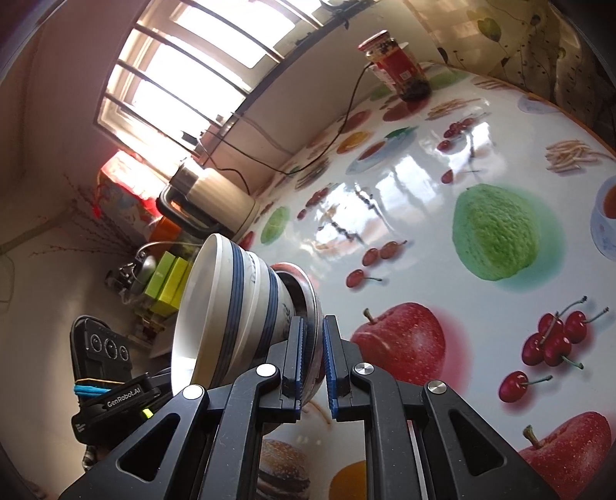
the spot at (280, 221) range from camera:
43.4 centimetres.
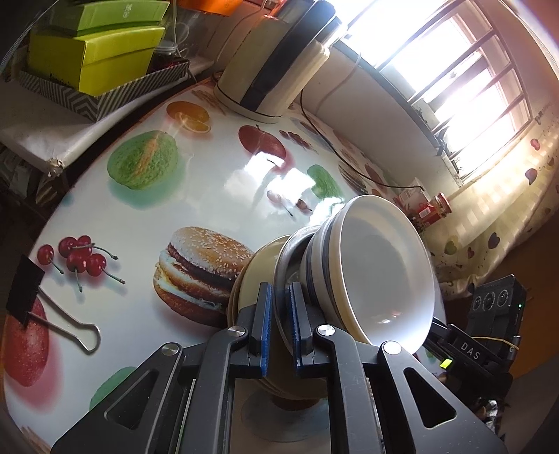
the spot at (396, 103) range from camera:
45.8 centimetres.
